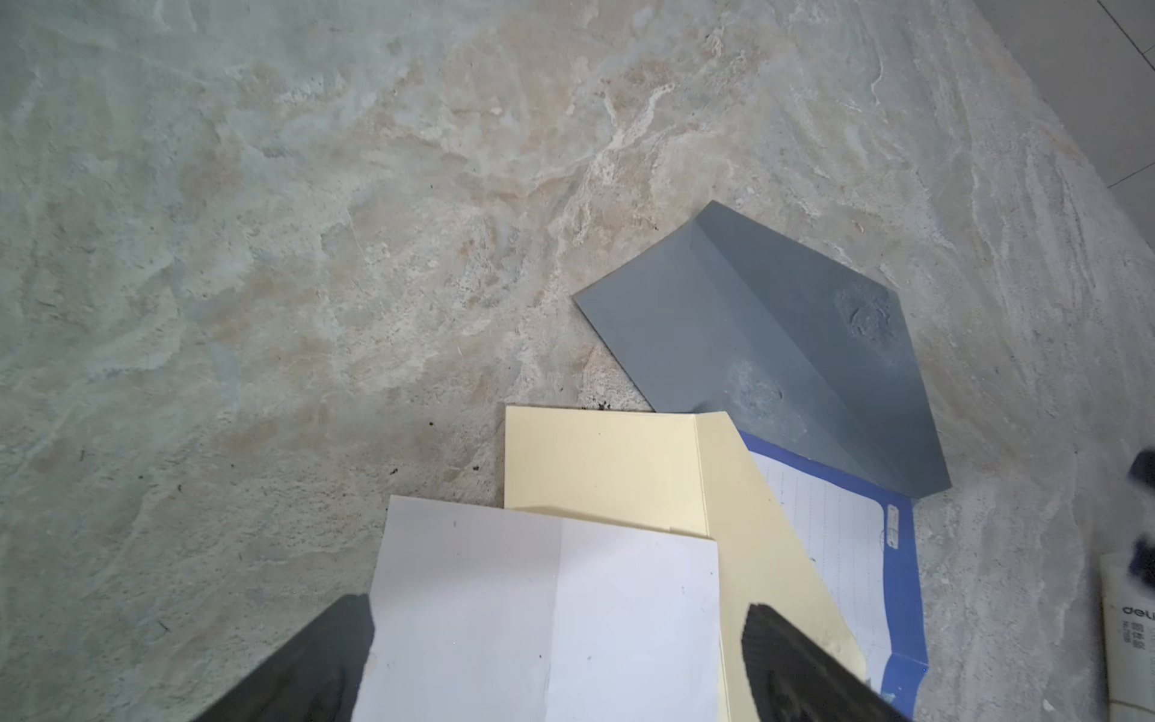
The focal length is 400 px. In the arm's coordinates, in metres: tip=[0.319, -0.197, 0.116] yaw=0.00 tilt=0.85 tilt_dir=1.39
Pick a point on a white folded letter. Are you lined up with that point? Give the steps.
White folded letter: pixel (542, 624)
Where the gripper would land if lowered vertically: (510, 584)
Error right in the image ≈ 0.016 m
Error up in the image ≈ -0.017 m
Image right, in the arm's axes = (cos(yaw), sin(yaw)) = (cos(0.00), sin(0.00)) = (1.000, 0.000)
Image up, in the arm's axes = (-sin(yaw), cos(yaw)) = (0.000, 1.000)
Move = error right × image right + error up × image up = 0.016 × (1.000, 0.000) + (-0.017) × (0.000, 1.000) = (0.016, -0.017) m
Target = tip + move = (0.319, -0.197) + (0.016, -0.017) = (0.335, -0.214) m
Distance to move = √(0.016² + (-0.017)²) = 0.023 m
Lined up (within 0.02 m)? 0.023 ≥ 0.02, so no
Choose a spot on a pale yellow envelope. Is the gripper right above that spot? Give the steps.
Pale yellow envelope: pixel (600, 461)
Where the gripper would land if lowered vertically: (510, 584)
Error right in the image ≈ 0.046 m
Error up in the image ≈ 0.055 m
Image right, in the arm's axes = (cos(yaw), sin(yaw)) = (cos(0.00), sin(0.00)) = (1.000, 0.000)
Image up, in the arm's axes = (-sin(yaw), cos(yaw)) = (0.000, 1.000)
Move = error right × image right + error up × image up = 0.046 × (1.000, 0.000) + 0.055 × (0.000, 1.000) = (0.046, 0.055) m
Target = tip + move = (0.319, -0.197) + (0.046, 0.055) = (0.365, -0.142) m
Distance to move = √(0.046² + 0.055²) = 0.072 m
Lined up (within 0.02 m)? 0.072 ≥ 0.02, so no
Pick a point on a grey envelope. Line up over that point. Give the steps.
Grey envelope: pixel (750, 338)
Where the gripper would land if lowered vertically: (510, 584)
Error right in the image ≈ 0.151 m
Error up in the image ≈ 0.132 m
Image right, in the arm's axes = (cos(yaw), sin(yaw)) = (cos(0.00), sin(0.00)) = (1.000, 0.000)
Image up, in the arm's axes = (-sin(yaw), cos(yaw)) = (0.000, 1.000)
Move = error right × image right + error up × image up = 0.151 × (1.000, 0.000) + 0.132 × (0.000, 1.000) = (0.151, 0.132) m
Target = tip + move = (0.319, -0.197) + (0.151, 0.132) = (0.470, -0.065) m
Distance to move = √(0.151² + 0.132²) = 0.201 m
Lined up already (within 0.02 m)? 0.201 ≥ 0.02, so no
